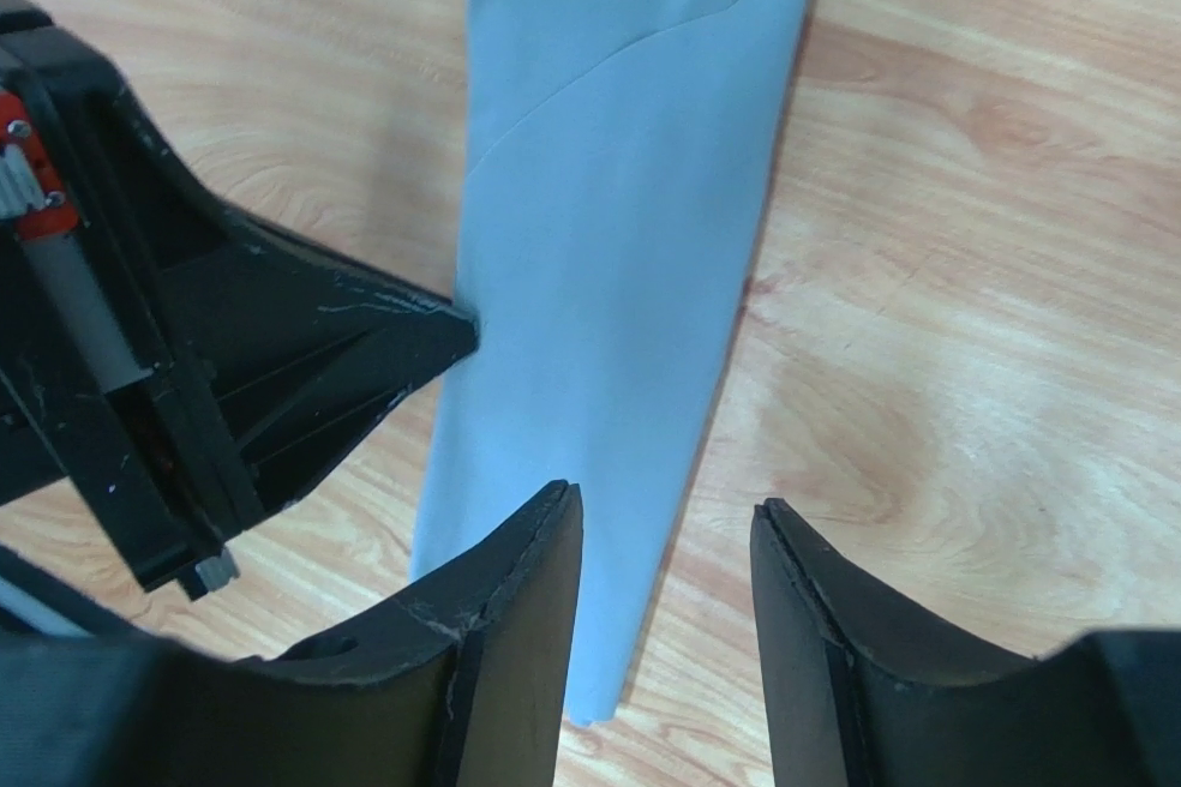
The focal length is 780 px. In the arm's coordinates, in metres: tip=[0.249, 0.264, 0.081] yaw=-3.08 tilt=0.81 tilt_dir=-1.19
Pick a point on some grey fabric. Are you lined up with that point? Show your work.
Grey fabric: at (624, 80)
Where the gripper would land if lowered vertically: (742, 454)
Offset right in the image ≈ -0.032 m
Offset up in the image ≈ 0.100 m
Image right, in the arm's axes = (cos(yaw), sin(yaw)) = (cos(-3.08), sin(-3.08)) = (-0.998, -0.062)
Image up, in the arm's axes = (-sin(yaw), cos(yaw)) = (0.062, -0.998)
Move = offset right × image right + offset up × image up = -0.032 × (-0.998, -0.062) + 0.100 × (0.062, -0.998) = (0.038, -0.098) m
Goal = tip + move = (0.249, 0.264) + (0.038, -0.098) = (0.287, 0.166) m
Distance to move = √(0.038² + (-0.098)²) = 0.105 m
Lined up (within 0.02 m)? 0.105 ≥ 0.02, so no
